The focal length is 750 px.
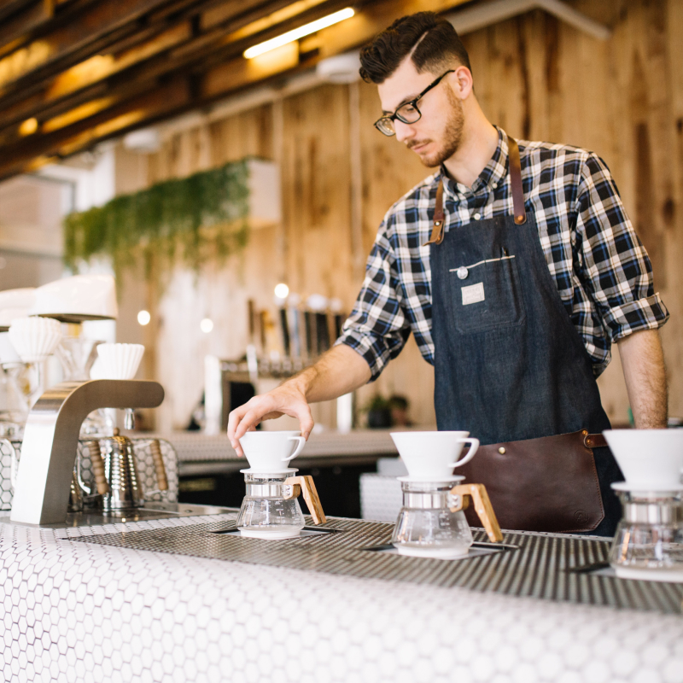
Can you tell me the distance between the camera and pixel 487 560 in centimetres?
82

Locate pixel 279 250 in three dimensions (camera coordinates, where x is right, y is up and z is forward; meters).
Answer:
(-0.50, 0.74, 6.12)

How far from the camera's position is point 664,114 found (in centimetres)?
405

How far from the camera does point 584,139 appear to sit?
4.38 m

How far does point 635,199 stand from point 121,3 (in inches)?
110

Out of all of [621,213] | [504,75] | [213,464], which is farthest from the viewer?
[504,75]

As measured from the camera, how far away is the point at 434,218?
170cm

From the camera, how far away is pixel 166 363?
7039mm

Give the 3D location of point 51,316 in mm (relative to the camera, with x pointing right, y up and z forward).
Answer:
(-612, 53, 1594)

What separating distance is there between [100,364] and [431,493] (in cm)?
80

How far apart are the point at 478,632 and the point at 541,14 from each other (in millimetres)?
4715

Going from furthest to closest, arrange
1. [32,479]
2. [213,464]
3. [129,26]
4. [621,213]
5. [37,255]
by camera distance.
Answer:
1. [37,255]
2. [129,26]
3. [213,464]
4. [621,213]
5. [32,479]

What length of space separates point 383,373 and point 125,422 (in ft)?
13.1

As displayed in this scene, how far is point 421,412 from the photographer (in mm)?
5121

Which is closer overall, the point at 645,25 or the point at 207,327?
the point at 645,25

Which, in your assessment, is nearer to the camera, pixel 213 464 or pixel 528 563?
pixel 528 563

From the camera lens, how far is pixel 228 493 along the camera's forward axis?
9.84 feet

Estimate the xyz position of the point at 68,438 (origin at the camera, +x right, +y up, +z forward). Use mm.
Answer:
(-456, -162, 1263)

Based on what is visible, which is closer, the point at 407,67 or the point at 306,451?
the point at 407,67

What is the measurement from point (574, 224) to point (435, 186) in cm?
36

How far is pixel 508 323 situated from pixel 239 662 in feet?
3.32

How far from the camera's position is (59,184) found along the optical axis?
755 centimetres

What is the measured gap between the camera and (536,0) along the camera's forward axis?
3994 mm
